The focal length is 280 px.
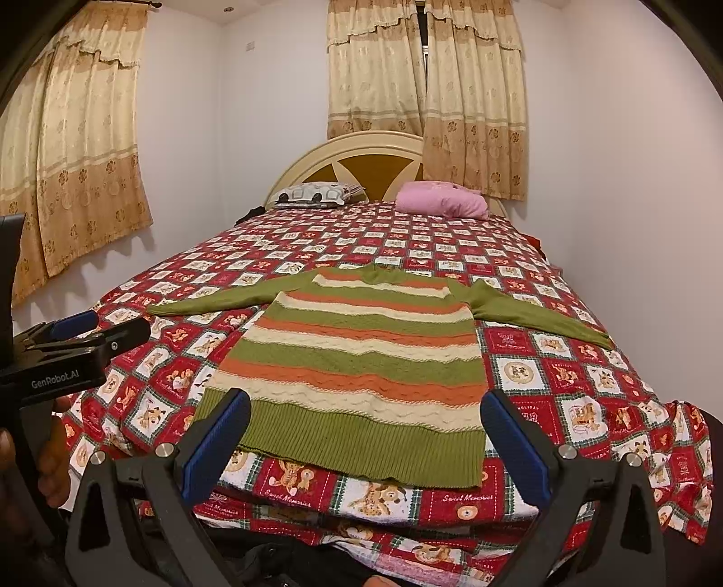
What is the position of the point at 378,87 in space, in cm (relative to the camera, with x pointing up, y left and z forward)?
(164.3, -11.2, 156.2)

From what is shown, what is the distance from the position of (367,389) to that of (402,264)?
0.504 m

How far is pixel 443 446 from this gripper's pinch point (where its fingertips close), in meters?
0.215

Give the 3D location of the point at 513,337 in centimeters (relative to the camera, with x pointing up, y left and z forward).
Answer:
(-5.0, -27.9, 46.1)

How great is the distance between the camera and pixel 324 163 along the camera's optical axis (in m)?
1.912

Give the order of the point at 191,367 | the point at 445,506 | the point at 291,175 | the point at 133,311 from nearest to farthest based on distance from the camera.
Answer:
the point at 445,506
the point at 191,367
the point at 133,311
the point at 291,175

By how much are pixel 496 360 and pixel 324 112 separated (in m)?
2.168

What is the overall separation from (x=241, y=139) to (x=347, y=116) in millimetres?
994

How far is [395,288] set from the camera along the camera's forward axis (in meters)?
0.644

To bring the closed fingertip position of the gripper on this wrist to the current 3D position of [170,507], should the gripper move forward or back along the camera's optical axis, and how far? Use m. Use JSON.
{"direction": "back", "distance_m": 0.085}

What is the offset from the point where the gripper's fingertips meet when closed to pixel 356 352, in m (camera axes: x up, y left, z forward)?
(-0.030, 0.012, 0.301)

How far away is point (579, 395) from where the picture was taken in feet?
1.024

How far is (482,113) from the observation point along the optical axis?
1.440m

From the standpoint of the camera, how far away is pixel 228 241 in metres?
1.159

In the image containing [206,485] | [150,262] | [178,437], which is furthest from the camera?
[150,262]

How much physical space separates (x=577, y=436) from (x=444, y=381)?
0.702ft

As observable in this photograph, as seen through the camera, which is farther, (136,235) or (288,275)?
(136,235)

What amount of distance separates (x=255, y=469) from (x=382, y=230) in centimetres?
103.7

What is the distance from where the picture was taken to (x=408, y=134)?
66.18 inches

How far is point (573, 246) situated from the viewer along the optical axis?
1720 mm

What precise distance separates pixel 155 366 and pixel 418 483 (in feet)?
1.536

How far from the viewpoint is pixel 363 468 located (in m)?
0.269

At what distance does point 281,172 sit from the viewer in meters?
2.045

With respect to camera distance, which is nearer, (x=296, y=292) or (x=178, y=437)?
(x=178, y=437)

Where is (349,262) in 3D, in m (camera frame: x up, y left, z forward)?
(0.139, 0.039, 0.799)

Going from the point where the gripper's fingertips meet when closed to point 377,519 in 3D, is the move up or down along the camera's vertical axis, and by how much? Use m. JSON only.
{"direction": "down", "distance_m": 0.175}
